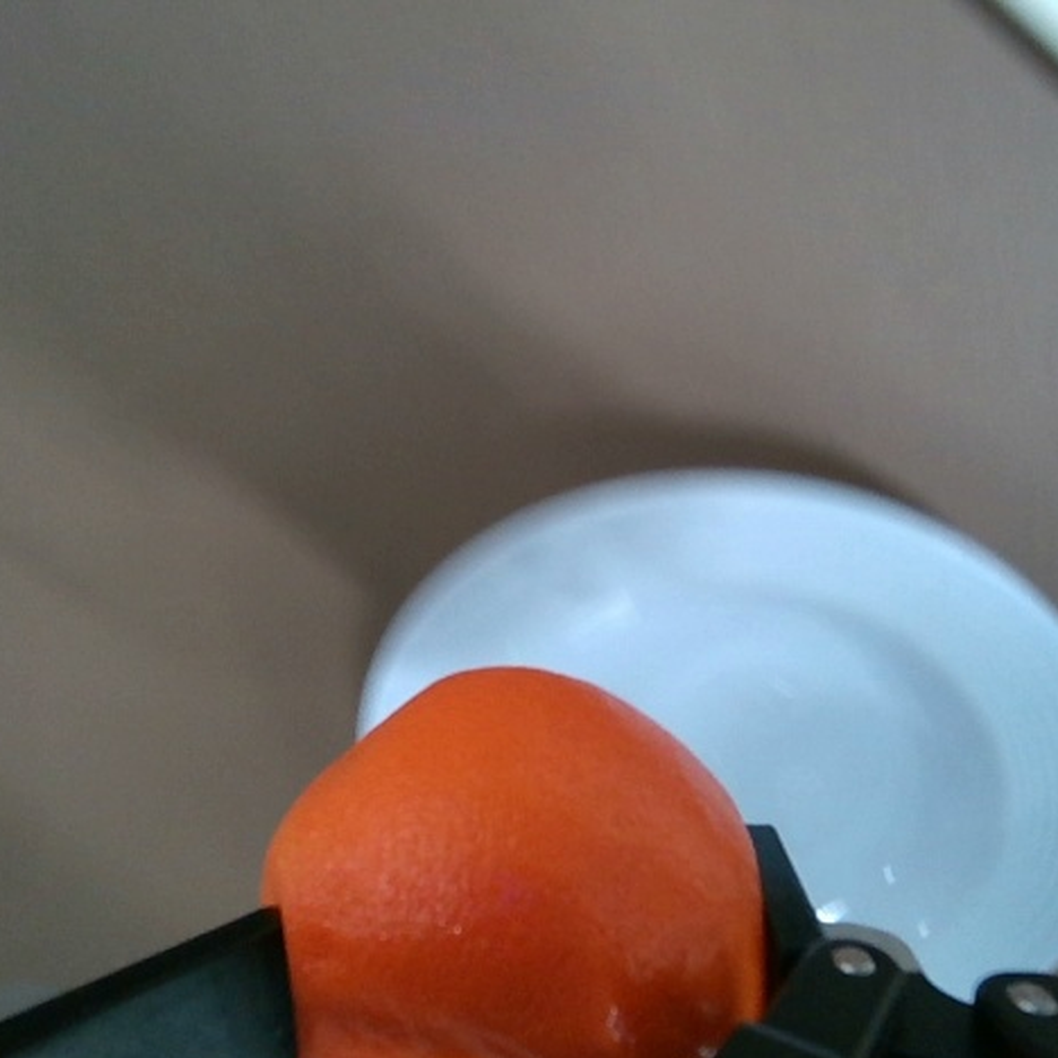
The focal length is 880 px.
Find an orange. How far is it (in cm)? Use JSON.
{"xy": [514, 882], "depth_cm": 11.4}
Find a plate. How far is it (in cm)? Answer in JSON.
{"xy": [891, 701], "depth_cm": 25.2}
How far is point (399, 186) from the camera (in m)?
0.221
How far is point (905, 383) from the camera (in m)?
0.221
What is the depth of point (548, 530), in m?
0.234
